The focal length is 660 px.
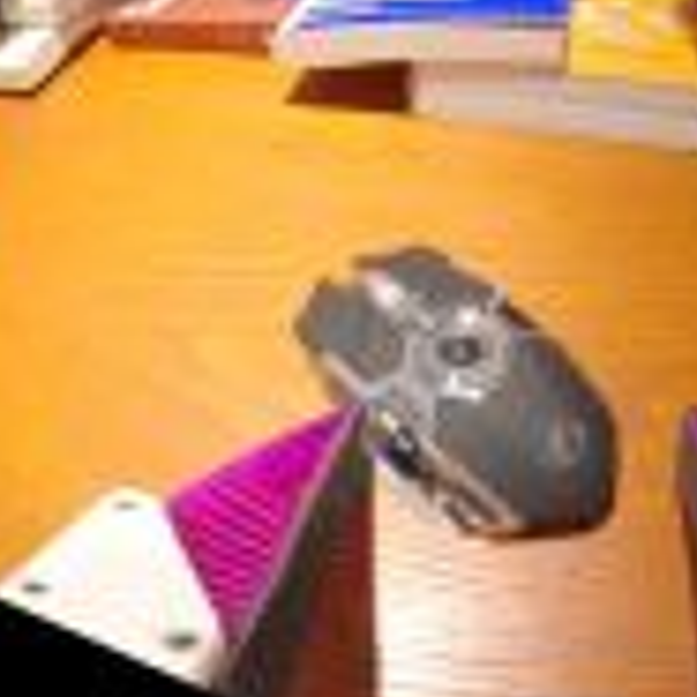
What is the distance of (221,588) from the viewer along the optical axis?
99 millimetres

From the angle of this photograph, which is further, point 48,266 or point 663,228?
point 48,266

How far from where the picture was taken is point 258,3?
0.365 metres

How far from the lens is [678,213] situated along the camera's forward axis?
0.259 metres

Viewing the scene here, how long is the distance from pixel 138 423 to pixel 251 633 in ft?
0.520

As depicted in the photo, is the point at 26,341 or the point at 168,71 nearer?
the point at 26,341

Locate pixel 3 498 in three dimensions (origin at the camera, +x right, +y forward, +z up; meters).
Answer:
(-0.137, 0.222, -0.068)

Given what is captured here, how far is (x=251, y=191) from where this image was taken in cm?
30.2

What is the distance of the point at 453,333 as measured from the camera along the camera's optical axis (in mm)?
198

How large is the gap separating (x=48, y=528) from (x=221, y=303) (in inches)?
4.68

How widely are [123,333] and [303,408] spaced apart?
0.281 ft

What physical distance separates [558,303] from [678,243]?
64 mm

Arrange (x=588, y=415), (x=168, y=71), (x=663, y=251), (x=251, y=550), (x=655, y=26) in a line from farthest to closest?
(x=168, y=71), (x=655, y=26), (x=663, y=251), (x=588, y=415), (x=251, y=550)

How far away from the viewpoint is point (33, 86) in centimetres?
37.9

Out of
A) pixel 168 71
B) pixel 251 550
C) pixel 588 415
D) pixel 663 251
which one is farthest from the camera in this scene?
pixel 168 71

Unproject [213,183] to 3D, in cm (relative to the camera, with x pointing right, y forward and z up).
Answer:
(-6.7, 30.9, 7.6)

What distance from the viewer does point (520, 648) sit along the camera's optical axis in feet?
0.574

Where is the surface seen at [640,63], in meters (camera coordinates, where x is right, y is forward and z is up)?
(0.136, 0.264, 0.131)

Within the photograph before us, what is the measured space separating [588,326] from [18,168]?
1.033ft

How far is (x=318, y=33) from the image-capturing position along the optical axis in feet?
0.962

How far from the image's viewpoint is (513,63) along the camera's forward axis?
0.901 feet

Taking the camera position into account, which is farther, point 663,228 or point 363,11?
point 363,11

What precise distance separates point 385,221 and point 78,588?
0.218m
